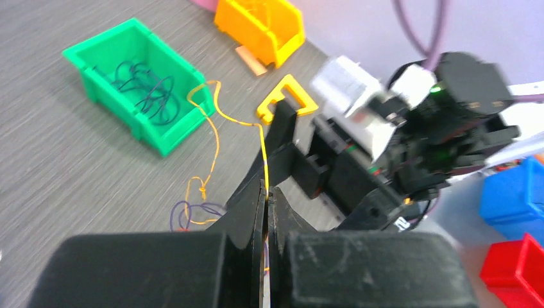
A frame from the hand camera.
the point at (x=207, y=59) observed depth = 54cm
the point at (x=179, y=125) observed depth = 42cm
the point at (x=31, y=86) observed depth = 40cm
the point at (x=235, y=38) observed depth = 58cm
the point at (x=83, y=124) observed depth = 41cm
